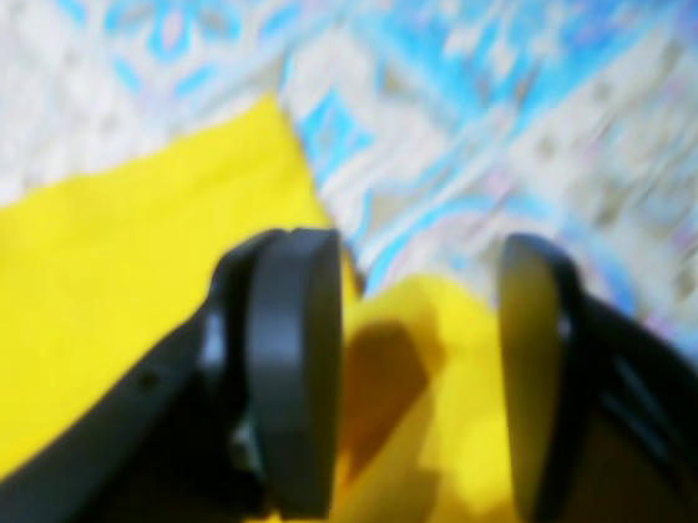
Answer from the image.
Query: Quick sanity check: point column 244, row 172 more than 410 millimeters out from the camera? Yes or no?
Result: No.
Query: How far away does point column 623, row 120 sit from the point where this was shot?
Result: About 242 millimeters.
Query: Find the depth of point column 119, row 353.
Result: About 212 millimeters.
